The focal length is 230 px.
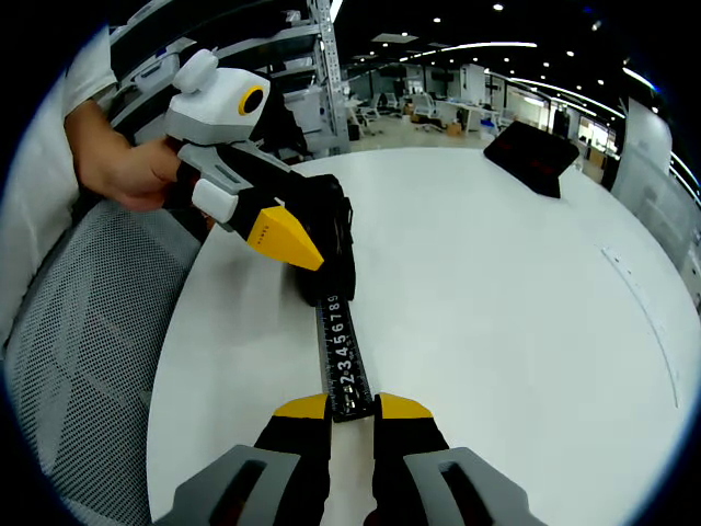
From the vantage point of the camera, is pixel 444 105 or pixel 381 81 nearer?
pixel 444 105

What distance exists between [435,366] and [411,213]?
0.188 m

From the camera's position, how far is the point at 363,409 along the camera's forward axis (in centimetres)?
10.6

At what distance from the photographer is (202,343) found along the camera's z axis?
16.8 centimetres

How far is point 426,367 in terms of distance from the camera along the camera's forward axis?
14.1cm

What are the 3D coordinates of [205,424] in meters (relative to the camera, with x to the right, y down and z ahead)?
(-0.108, 0.106, 0.118)

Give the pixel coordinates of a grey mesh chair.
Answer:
[89,318]

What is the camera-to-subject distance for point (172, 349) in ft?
0.537

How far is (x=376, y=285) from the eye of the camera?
0.639 feet

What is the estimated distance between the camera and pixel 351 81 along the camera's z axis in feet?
12.670

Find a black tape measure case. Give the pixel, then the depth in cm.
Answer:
(326, 235), 15.8 cm

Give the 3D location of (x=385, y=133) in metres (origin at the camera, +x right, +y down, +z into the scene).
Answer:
(0.519, -2.403, 3.274)

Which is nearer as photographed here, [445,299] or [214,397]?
[214,397]

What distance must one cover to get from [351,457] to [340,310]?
0.099 m

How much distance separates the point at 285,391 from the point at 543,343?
0.200m

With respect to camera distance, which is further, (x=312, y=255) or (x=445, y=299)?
(x=445, y=299)

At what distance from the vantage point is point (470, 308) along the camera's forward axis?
0.168 m

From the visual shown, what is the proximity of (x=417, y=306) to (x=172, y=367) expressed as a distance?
222 millimetres

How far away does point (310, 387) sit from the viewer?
0.459 ft
